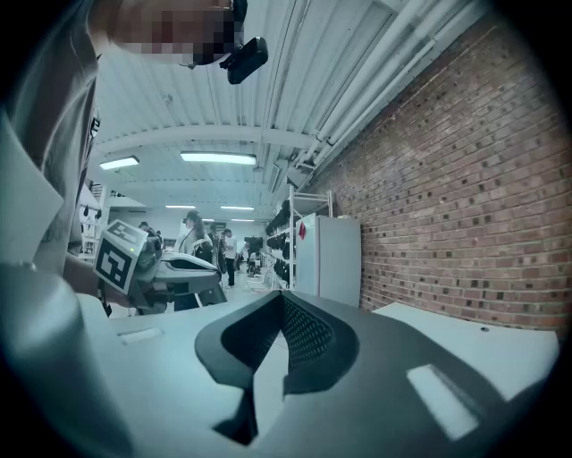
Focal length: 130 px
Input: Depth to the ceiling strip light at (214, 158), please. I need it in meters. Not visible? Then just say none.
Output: The camera is 1.83 m from the ceiling strip light at (214, 158).
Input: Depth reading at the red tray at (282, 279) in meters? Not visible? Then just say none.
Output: none
